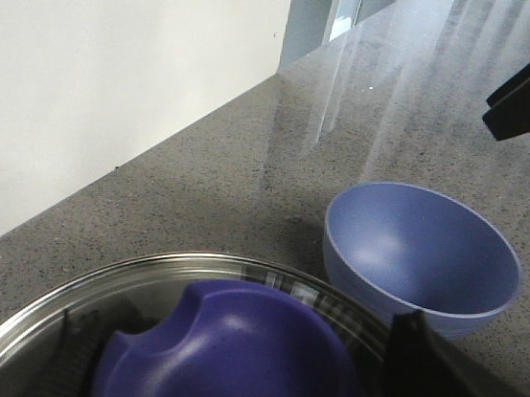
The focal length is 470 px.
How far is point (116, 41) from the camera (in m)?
0.411
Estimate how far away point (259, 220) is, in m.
0.452
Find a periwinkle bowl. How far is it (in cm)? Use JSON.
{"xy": [407, 249], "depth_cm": 42.0}
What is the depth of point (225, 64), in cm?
59.8
